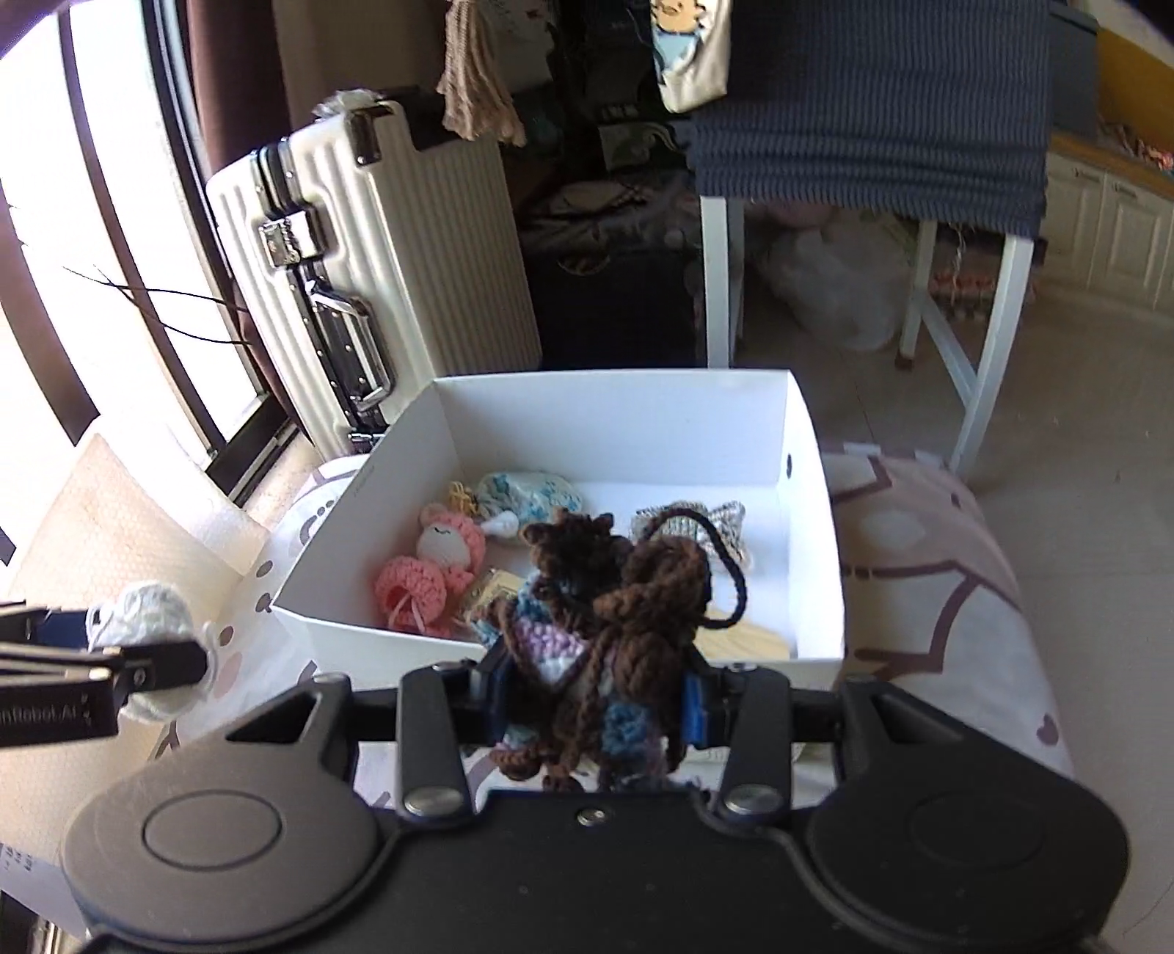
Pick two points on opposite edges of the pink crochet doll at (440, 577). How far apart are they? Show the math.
Actual span ≈ 5.5 cm
Edge pixels: (394, 557), (466, 589)
Span in pixels = √((466 - 394)² + (589 - 557)²) = 79 px
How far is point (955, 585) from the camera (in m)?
0.351
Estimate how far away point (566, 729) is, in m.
0.103
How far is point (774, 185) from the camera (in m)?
0.422
